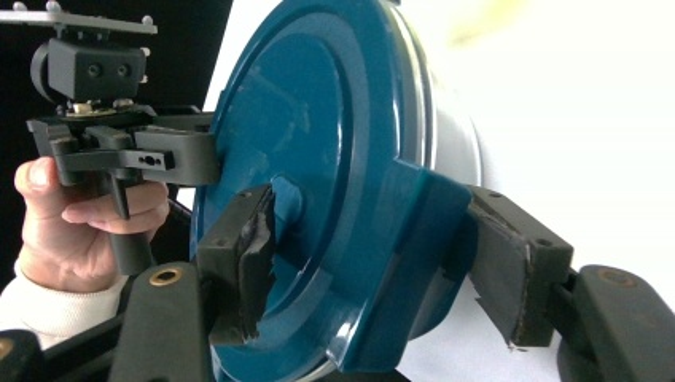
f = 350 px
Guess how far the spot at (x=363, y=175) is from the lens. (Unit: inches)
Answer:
It's 2.9 in away.
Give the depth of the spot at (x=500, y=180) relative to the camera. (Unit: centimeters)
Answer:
It's 13.1 cm away.
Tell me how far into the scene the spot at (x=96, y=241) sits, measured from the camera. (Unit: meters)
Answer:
Around 0.238 m.
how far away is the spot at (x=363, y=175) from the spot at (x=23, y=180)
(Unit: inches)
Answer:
~8.4 in
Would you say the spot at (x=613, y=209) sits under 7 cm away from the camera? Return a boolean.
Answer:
False
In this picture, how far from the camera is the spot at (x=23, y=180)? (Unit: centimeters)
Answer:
19.0 cm.
